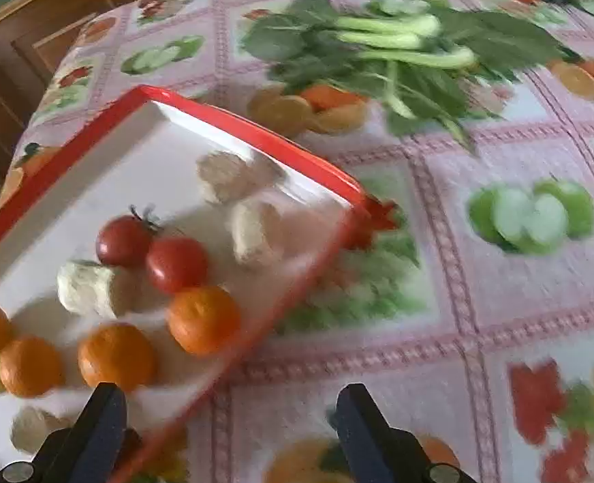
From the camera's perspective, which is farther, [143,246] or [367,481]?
[143,246]

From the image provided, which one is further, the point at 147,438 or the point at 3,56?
the point at 3,56

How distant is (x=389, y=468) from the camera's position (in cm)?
7.7

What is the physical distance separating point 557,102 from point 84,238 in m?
0.34

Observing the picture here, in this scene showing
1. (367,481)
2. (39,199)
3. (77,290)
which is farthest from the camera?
(39,199)

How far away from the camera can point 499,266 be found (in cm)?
19.7

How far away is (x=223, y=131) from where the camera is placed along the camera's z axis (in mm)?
258

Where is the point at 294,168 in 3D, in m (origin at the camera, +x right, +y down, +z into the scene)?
(-0.001, -0.041, 0.233)

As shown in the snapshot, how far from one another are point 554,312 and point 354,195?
0.391 feet

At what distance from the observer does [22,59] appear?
98.0 cm

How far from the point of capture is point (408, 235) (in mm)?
216

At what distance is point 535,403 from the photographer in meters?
0.16

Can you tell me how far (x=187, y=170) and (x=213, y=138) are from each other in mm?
28

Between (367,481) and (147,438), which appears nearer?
(367,481)

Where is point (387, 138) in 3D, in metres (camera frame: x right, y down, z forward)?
(0.058, -0.064, 0.254)

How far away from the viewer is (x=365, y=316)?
197mm

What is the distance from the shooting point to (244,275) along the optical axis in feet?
0.70

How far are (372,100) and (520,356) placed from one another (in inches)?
7.36

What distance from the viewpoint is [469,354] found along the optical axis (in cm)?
17.8

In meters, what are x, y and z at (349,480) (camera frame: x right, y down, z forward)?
(0.026, 0.101, 0.159)

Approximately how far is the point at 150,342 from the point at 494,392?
0.16m

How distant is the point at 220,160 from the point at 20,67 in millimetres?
1198

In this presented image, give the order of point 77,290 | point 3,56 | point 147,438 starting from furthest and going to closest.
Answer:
point 3,56 > point 77,290 > point 147,438
